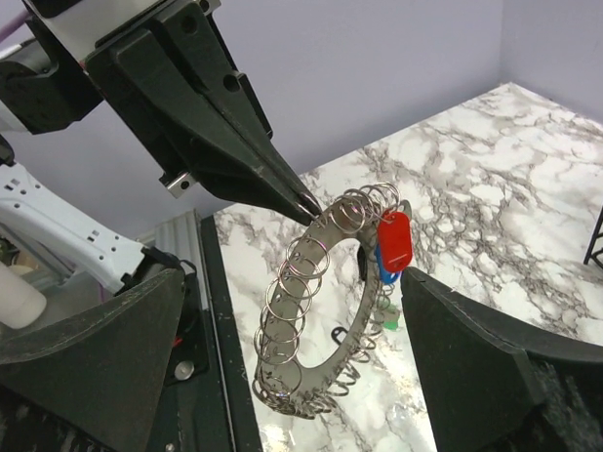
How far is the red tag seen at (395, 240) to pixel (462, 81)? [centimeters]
Somewhere around 78 cm.

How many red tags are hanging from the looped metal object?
There is one red tag hanging from it.

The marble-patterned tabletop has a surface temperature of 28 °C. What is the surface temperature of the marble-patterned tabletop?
The tabletop's surface temperature is 28 °C.

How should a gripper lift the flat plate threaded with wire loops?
Grip its rim gently, keeping it steady.

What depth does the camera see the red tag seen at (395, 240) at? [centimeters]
Somewhere near 20 cm.

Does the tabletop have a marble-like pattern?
Yes, the tabletop has a marble-like pattern.

